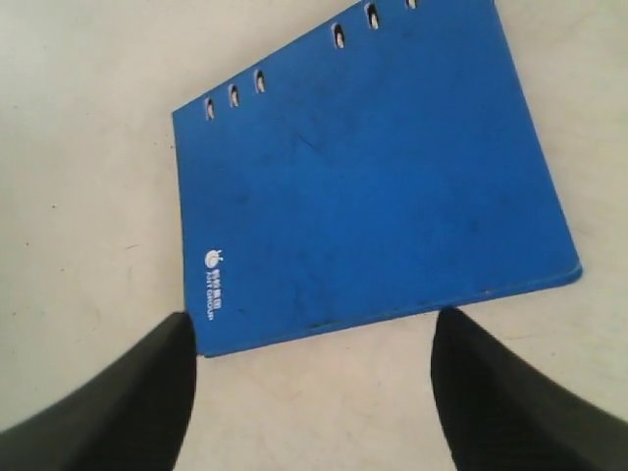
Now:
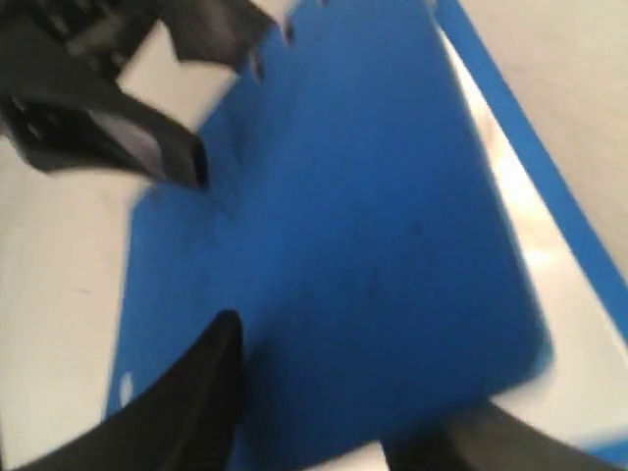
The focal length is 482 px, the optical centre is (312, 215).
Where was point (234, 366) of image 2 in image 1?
on the gripper
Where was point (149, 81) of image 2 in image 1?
[104, 185]
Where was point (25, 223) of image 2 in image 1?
out of view
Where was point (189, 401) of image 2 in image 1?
on the gripper
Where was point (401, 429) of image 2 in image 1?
on the gripper
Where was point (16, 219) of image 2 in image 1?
out of view
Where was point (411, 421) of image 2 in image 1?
on the gripper
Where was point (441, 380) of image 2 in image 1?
on the gripper
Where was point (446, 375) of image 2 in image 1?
on the gripper
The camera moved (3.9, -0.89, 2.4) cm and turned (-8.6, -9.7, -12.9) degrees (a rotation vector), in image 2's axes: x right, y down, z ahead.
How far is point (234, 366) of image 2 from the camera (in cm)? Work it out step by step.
In image 1: it moves with the camera, so can't triangulate
Estimated depth: about 9.2 cm
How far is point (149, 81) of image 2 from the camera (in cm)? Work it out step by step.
In image 1: (104, 185)
Lens distortion: small
Without the rotation = (104, 185) rotated by (8.6, 9.7, 12.9) degrees = (210, 79)
Shift in x = 210 - 149 = 61 px
Pixels from centre = 210 - 312 = -102 px
Depth = (focal length * move right - pixels from centre * move ahead) / shift = (482 * 3.9 - (-102) * 2.4) / 61 = (1879.8 - (-244.8)) / 61 = 2124.6 / 61 = 34.8 cm
